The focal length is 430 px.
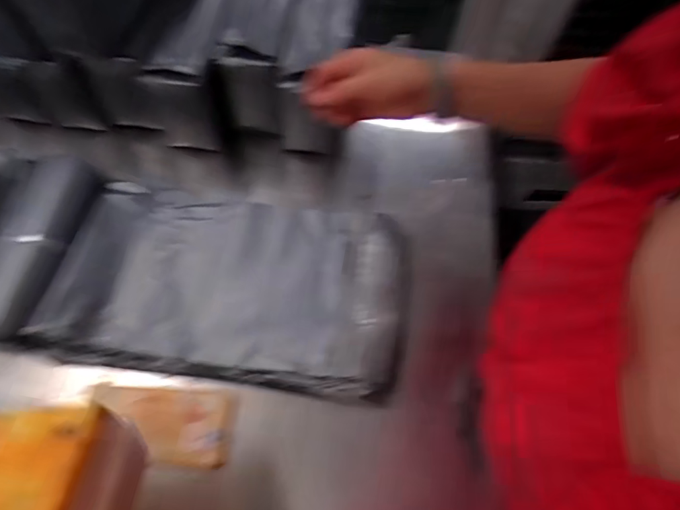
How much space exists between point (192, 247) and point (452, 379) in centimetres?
37.4

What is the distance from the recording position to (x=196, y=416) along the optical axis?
1.550 ft

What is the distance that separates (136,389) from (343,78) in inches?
15.82

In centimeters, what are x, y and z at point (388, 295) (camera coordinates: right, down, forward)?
(6.0, 5.1, 54.3)

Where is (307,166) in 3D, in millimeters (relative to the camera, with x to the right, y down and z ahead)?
(-53, -144, 702)

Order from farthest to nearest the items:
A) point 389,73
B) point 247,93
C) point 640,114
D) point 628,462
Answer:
point 247,93
point 389,73
point 640,114
point 628,462

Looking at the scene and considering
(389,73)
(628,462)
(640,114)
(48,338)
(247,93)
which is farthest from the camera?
(247,93)

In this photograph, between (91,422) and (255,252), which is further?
(255,252)

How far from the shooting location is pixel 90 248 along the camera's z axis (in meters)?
0.534

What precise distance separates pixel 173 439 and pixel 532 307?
1.260 ft

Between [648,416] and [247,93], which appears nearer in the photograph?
[648,416]

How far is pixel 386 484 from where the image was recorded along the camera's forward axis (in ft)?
1.625

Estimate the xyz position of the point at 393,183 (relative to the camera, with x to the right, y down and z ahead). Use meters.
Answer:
(0.093, -0.125, 0.755)

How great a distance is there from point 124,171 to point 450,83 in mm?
595

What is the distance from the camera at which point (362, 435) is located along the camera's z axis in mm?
512

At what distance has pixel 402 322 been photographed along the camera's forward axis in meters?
0.527

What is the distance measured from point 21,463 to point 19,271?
0.289 m

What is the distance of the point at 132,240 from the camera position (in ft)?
1.834

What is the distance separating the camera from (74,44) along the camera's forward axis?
53.1cm

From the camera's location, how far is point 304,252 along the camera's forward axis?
57.5cm

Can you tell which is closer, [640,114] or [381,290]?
[640,114]

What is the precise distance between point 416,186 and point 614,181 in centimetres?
48.9

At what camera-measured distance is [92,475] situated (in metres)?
0.279
